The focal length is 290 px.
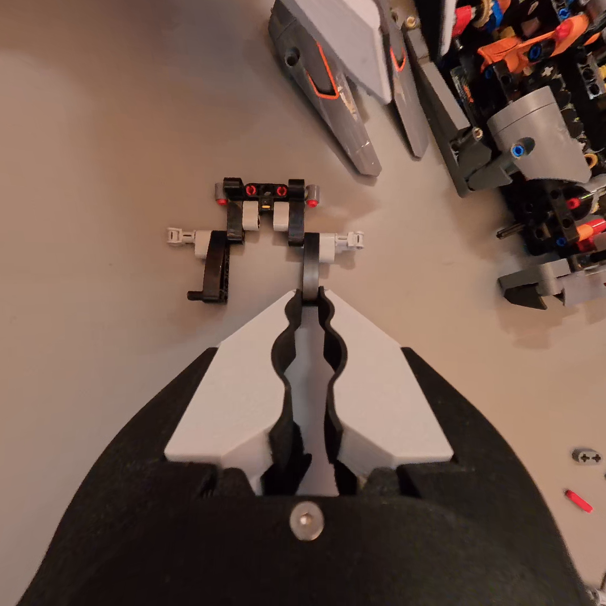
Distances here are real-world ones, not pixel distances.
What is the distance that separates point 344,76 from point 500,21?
0.08 meters

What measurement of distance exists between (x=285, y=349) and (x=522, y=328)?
0.503ft

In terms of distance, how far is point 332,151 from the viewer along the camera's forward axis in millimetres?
173

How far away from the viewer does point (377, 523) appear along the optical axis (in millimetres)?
47

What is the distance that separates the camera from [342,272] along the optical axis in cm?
16.7

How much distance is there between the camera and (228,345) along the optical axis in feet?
0.31

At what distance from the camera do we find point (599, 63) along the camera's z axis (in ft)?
0.50

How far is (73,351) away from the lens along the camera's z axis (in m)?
0.15

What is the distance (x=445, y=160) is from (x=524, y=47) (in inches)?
2.21

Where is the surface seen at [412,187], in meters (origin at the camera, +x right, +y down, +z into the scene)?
(0.065, -0.067, 0.174)

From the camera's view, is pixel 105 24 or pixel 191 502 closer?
pixel 191 502

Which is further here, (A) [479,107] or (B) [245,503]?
(A) [479,107]

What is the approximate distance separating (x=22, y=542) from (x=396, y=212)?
0.26m

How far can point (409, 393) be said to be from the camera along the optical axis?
76mm

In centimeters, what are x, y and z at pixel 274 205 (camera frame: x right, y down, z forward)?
(-1.4, -5.0, 15.6)

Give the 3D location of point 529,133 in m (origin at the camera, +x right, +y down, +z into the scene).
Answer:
(0.102, -0.075, 0.132)

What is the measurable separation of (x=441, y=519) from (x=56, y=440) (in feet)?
0.60

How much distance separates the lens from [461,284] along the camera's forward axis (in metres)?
0.17

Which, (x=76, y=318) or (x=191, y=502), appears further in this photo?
(x=76, y=318)

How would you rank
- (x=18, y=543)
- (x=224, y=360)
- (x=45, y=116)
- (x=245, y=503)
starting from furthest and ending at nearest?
(x=45, y=116) → (x=18, y=543) → (x=224, y=360) → (x=245, y=503)

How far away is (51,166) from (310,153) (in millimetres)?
138

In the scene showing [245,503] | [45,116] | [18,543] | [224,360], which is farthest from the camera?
[45,116]

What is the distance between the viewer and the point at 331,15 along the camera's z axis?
0.09 meters
